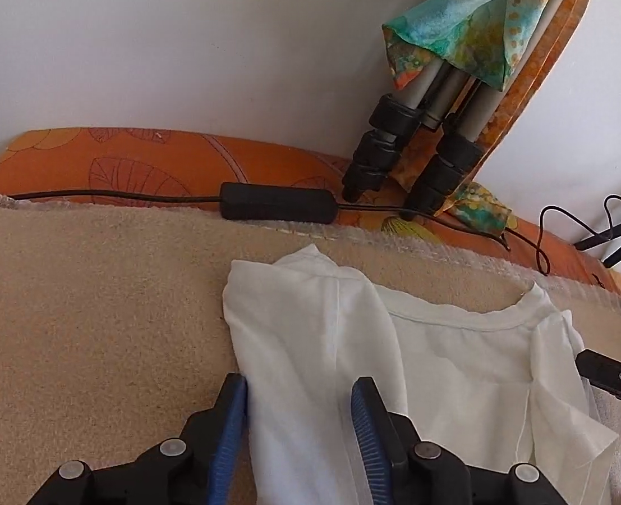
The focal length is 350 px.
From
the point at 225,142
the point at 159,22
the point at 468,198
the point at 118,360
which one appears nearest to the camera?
the point at 118,360

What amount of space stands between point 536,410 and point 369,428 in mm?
135

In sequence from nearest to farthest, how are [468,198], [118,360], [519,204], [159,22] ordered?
[118,360]
[159,22]
[468,198]
[519,204]

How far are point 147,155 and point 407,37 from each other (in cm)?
17.1

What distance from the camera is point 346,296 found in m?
0.152

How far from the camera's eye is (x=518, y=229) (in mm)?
309

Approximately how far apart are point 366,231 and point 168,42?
17.8 cm

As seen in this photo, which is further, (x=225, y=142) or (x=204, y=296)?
(x=225, y=142)

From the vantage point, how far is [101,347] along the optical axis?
109 mm

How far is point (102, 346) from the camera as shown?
0.109 meters

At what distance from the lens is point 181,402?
0.107 meters

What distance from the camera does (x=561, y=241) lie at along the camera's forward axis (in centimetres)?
36.1

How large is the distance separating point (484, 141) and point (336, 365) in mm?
178

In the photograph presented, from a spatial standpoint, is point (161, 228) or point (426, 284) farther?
point (426, 284)

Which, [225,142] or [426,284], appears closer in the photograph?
[426,284]

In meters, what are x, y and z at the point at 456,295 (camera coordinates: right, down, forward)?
(0.088, 0.024, 0.193)

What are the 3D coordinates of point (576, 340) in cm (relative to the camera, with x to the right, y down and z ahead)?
(19.4, 5.6, 18.8)

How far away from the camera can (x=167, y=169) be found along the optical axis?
0.200 metres

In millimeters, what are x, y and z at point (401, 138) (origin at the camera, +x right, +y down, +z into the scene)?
(56, -71, 200)

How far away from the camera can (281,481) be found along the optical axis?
9.3 centimetres

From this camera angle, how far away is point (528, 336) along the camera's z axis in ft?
0.602

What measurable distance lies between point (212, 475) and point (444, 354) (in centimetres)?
12.8

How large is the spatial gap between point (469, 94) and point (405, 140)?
5.2 cm
